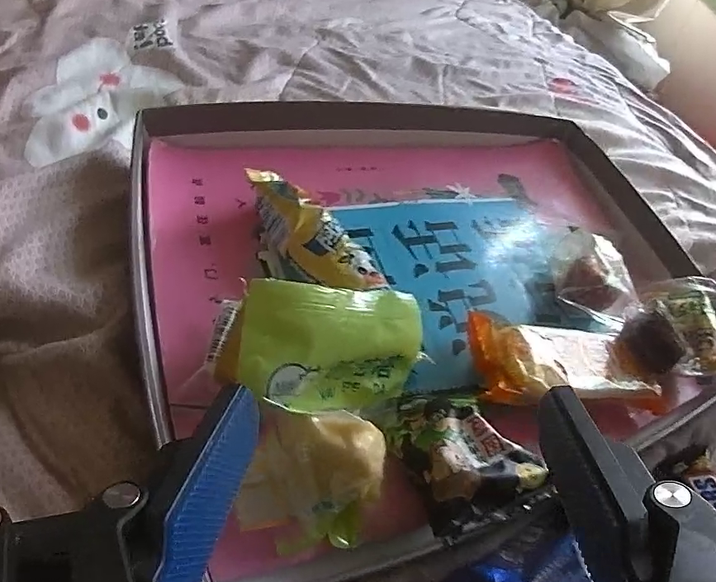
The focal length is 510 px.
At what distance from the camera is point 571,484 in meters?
0.090

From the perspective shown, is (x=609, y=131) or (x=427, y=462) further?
(x=609, y=131)

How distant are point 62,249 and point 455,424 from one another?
168 millimetres

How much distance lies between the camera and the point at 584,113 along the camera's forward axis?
0.444m

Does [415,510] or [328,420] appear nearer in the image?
[328,420]

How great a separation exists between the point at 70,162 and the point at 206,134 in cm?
7.5

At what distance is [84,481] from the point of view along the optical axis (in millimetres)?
150

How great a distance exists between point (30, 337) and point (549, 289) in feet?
0.820

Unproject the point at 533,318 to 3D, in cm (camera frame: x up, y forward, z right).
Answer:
(-1.4, 24.7, 8.8)

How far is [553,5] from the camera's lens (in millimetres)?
1383

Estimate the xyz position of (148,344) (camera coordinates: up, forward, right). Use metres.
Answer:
(-0.019, 0.166, -0.073)

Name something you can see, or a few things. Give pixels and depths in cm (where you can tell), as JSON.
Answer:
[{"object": "tray", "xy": [147, 290]}, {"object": "yellow packet", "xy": [323, 455], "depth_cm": 14.9}]

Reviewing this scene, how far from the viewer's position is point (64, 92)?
262mm

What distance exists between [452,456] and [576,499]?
77 millimetres

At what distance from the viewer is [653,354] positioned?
0.685ft

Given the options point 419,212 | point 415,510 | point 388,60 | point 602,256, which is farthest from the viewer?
point 388,60

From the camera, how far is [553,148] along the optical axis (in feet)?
1.115

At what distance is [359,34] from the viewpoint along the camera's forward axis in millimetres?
447
